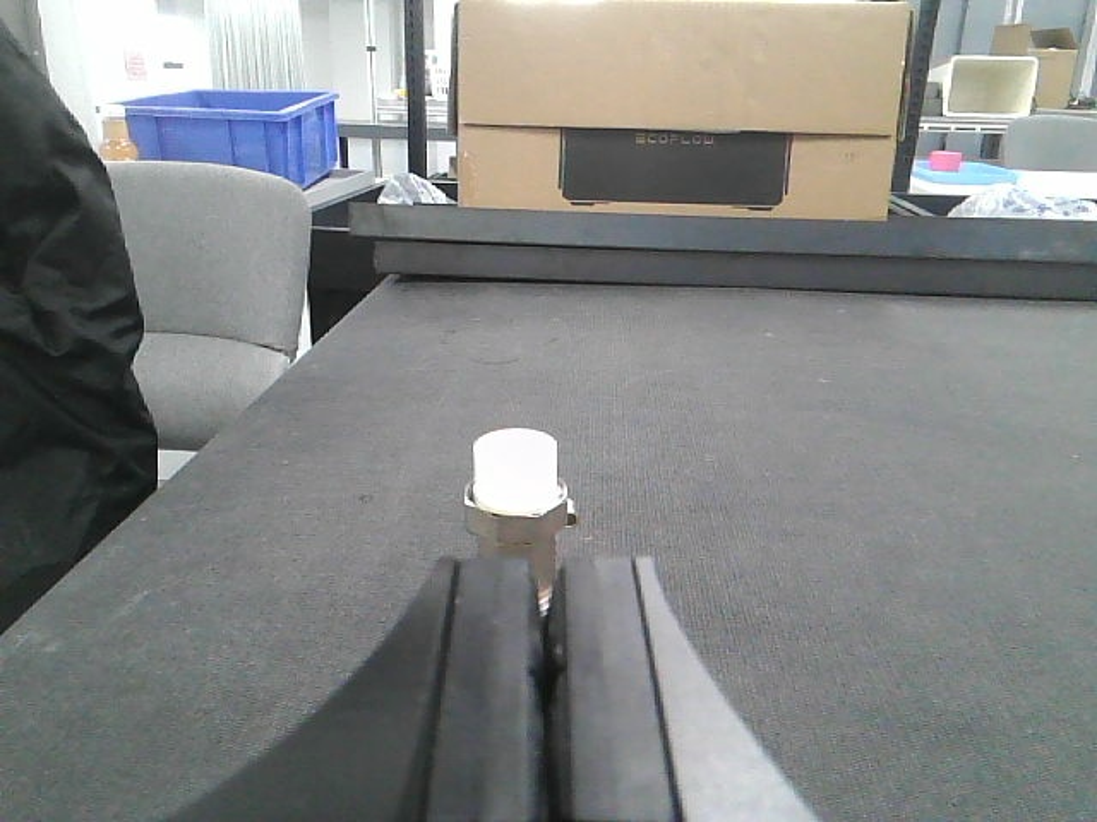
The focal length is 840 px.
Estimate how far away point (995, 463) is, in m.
0.51
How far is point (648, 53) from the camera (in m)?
0.89
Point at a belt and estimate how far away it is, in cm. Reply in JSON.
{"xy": [825, 446], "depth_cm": 52.8}
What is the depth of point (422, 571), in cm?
42.5
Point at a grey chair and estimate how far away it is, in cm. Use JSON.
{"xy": [208, 290], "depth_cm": 124.2}
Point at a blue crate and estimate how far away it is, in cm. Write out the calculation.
Pixel: (232, 127)
Opposite edges: (131, 139), (338, 139)
Apparent size = 338 - 131 = 207 px
Actual size ~ 41.9 cm
Distance from the camera = focal length * actual size / apparent size = 840 * 41.9 / 207 = 170.0 cm
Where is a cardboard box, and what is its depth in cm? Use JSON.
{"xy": [679, 107], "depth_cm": 90.6}
